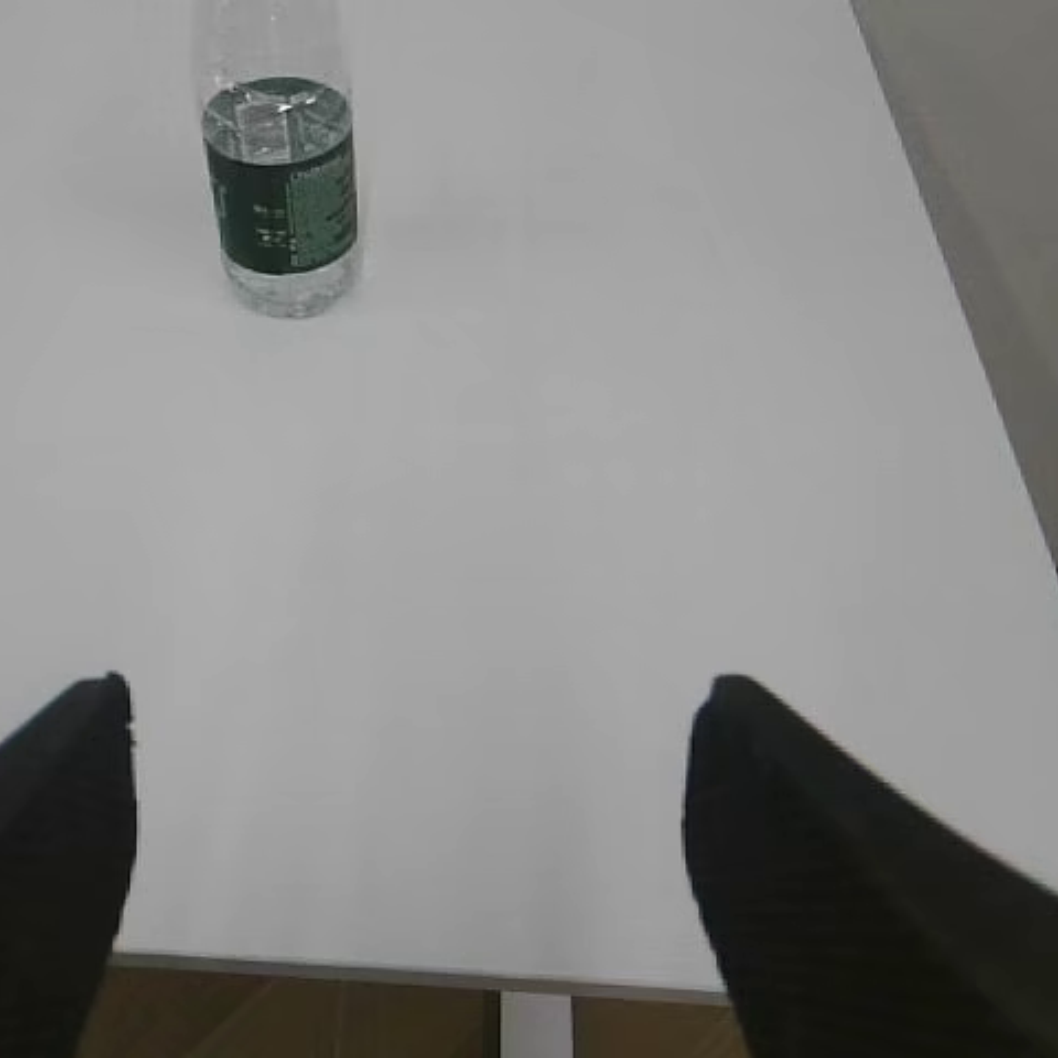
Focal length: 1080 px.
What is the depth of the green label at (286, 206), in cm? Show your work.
Actual span ≈ 5.6 cm
Edges: (217, 210), (355, 204)
Span in pixels = sqrt((355 - 217)^2 + (210 - 204)^2) = 138 px
Distance from the camera = focal length * actual span / span in pixels = 1080 * 5.6 / 138 = 43.8 cm
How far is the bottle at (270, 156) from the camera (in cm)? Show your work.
Actual span ≈ 5.6 cm
Edges: (208, 163), (351, 148)
Span in pixels = sqrt((351 - 208)^2 + (163 - 148)^2) = 144 px
Distance from the camera = focal length * actual span / span in pixels = 1080 * 5.6 / 144 = 42.0 cm
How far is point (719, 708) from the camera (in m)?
0.109
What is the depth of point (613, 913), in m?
0.324
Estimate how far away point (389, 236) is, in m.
0.505
